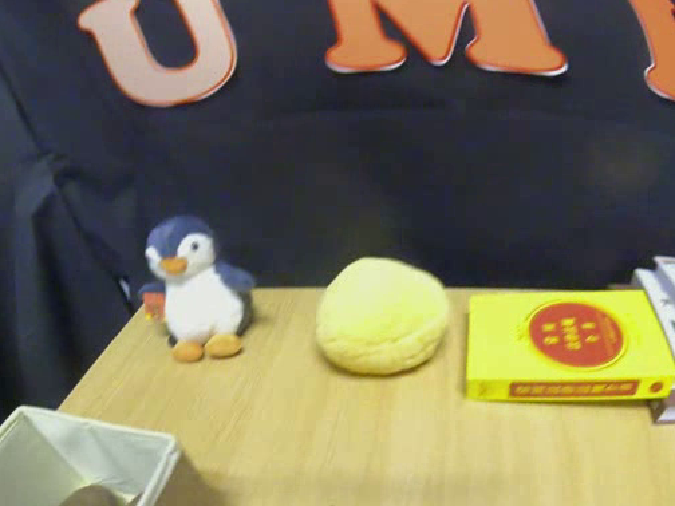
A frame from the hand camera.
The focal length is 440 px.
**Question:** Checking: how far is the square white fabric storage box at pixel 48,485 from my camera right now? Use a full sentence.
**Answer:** Looking through the camera, the square white fabric storage box at pixel 48,485 is about 30.3 centimeters away.

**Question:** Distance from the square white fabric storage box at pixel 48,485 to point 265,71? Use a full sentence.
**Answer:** Measured point to point, point 265,71 and the square white fabric storage box at pixel 48,485 are 74.0 centimeters apart.

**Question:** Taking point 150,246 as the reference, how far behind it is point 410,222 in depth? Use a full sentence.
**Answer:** In this image, point 410,222 is behind point 150,246 by roughly 18.8 centimeters.

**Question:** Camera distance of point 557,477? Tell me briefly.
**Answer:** The depth of point 557,477 is 35.4 centimeters.

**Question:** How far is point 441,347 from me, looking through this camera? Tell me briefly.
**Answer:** The camera's distance to point 441,347 comes out to 56.1 centimeters.

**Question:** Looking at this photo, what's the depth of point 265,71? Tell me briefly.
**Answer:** The camera is separated from point 265,71 by 67.9 centimeters.

